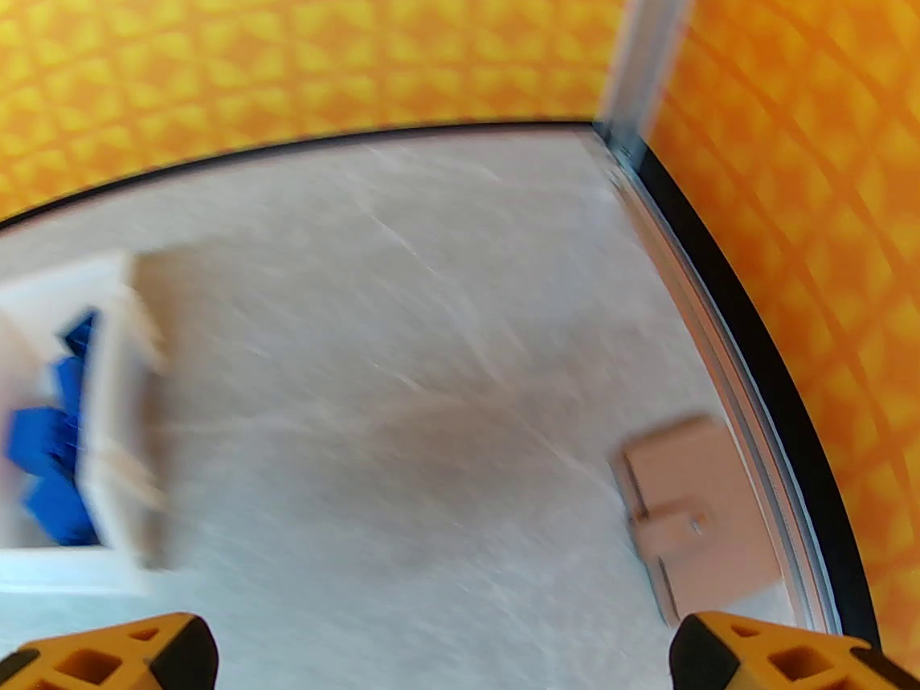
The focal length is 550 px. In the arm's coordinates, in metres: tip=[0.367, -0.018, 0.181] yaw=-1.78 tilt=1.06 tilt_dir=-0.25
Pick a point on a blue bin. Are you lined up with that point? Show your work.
Blue bin: pixel (115, 410)
Going straight down, the gripper lands at: (411, 664)
Gap right in the image ≈ -0.147 m
Gap up in the image ≈ 0.102 m
Image right, in the arm's axes = (cos(yaw), sin(yaw)) = (cos(-1.78), sin(-1.78)) = (-0.208, -0.978)
Image up, in the arm's axes = (-sin(yaw), cos(yaw)) = (0.978, -0.208)
Move = gap right × image right + gap up × image up = -0.147 × (-0.208, -0.978) + 0.102 × (0.978, -0.208) = (0.130, 0.123) m
Goal = tip + move = (0.367, -0.018) + (0.130, 0.123) = (0.497, 0.105) m
Distance to move = √(0.130² + 0.123²) = 0.179 m
Lined up (within 0.02 m)? 0.179 ≥ 0.02, so no
